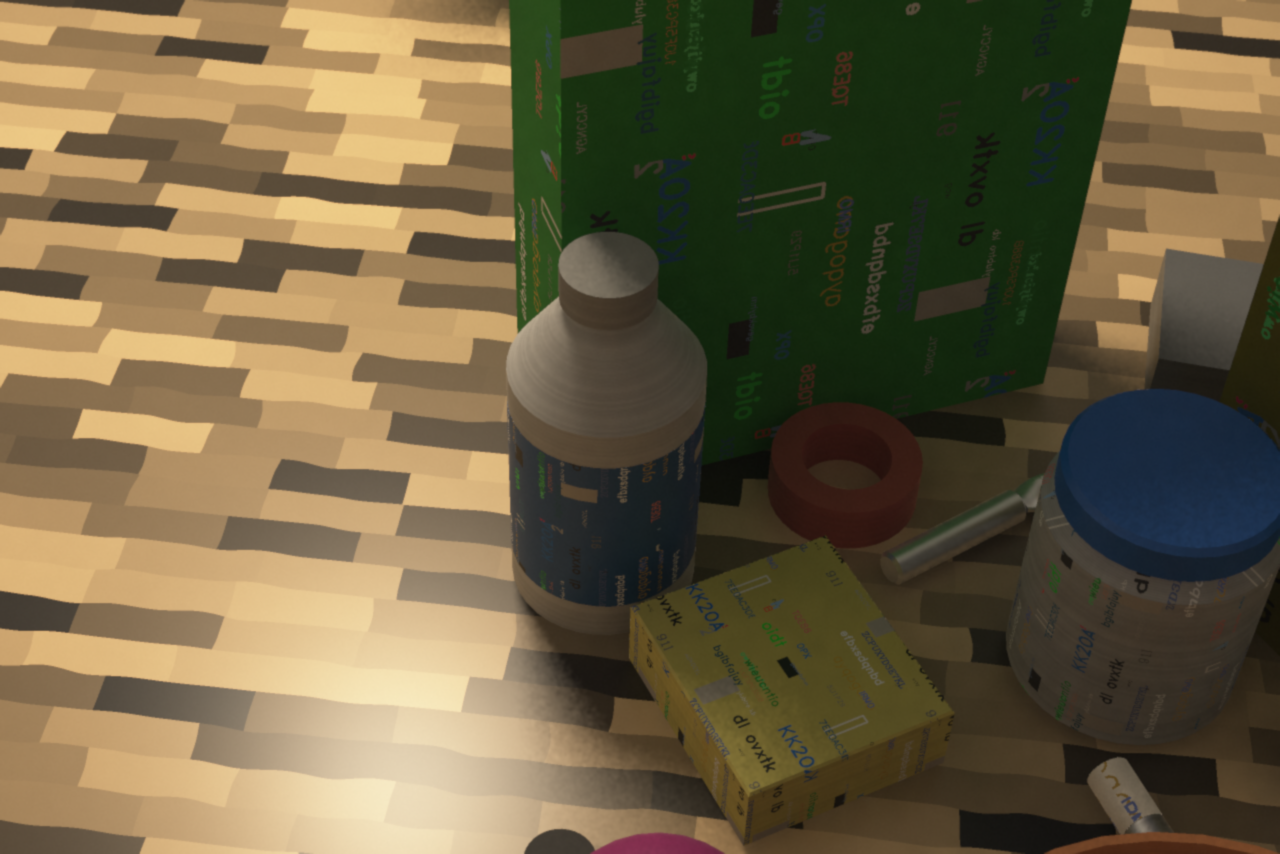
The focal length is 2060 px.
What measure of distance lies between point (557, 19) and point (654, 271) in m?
0.079

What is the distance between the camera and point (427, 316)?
31.51 inches

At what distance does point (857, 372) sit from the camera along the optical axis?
74.0cm

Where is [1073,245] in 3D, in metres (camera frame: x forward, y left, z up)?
(0.731, -0.154, 0.065)

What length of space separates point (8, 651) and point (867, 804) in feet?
0.940

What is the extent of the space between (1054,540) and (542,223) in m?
0.192

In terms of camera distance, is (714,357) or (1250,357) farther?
(714,357)

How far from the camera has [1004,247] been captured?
720 millimetres

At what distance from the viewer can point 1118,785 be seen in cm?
63.9

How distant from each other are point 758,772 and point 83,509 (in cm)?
26.6

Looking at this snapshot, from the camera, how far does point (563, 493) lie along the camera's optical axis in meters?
0.646

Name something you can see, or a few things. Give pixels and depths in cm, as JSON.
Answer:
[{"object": "block", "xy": [1197, 321], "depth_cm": 76.5}]

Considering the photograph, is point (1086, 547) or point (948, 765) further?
point (948, 765)

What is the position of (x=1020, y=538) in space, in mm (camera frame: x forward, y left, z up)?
(728, -135, -39)

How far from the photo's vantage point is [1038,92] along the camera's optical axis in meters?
0.673

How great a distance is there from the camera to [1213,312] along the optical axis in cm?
76.9

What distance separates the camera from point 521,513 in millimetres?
671
